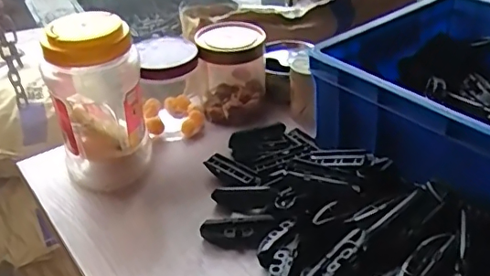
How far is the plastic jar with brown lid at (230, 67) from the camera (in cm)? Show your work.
Opposite edges: (229, 21), (229, 125)
Real size ≈ 13.2 cm
Apparent size = 125 − 21 = 104 px
Focal length ≈ 520 px
Distance from the camera = focal length × real size ÷ apparent size = 520 × 13.2 ÷ 104 = 66.0 cm
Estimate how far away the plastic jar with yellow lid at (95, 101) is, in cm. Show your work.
Opposite edges: (75, 13), (123, 187)
Real size ≈ 19.4 cm
Apparent size = √((123 − 75)² + (187 − 13)²) = 180 px
Distance from the camera = focal length × real size ÷ apparent size = 520 × 19.4 ÷ 180 = 56.0 cm
